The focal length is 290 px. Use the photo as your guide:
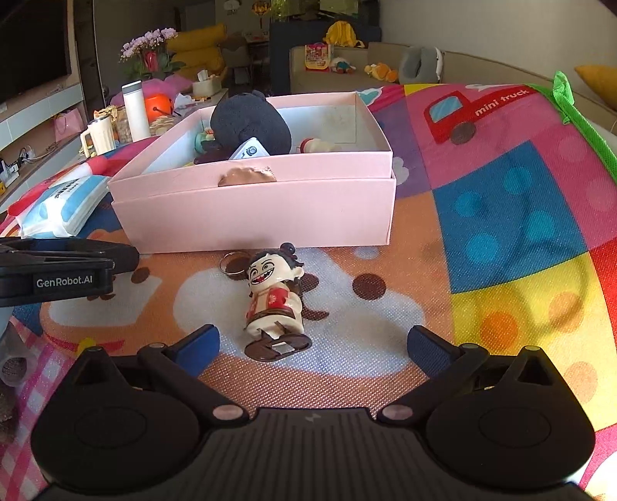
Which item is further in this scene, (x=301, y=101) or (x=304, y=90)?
(x=304, y=90)

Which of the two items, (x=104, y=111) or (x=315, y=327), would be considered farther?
(x=104, y=111)

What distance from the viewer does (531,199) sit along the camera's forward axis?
0.144 metres

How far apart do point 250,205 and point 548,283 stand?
182 mm

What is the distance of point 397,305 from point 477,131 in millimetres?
164

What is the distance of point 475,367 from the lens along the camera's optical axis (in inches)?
2.70

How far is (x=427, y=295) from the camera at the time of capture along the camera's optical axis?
16.3 centimetres

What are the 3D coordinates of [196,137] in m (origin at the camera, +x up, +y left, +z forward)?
(0.138, 0.132, 0.285)

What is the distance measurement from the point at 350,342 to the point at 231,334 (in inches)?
2.55

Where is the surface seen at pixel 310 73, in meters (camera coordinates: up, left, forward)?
(1.226, 0.018, 1.611)

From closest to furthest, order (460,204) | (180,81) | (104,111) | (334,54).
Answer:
(460,204)
(104,111)
(180,81)
(334,54)

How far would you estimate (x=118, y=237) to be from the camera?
0.715ft

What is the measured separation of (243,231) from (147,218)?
0.233 feet

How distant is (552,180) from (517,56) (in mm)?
1219

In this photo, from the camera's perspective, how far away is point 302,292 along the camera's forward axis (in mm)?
174

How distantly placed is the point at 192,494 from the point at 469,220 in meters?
0.203

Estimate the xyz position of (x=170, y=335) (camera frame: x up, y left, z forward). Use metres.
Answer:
(-0.044, 0.083, 0.149)

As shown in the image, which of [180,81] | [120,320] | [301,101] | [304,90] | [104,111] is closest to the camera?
[120,320]

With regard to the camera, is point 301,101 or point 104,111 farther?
point 104,111

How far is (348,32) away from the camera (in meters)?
1.771

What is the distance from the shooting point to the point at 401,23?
5.122ft

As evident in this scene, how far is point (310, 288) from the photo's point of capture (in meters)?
0.177

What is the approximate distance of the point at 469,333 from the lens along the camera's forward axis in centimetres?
13.7
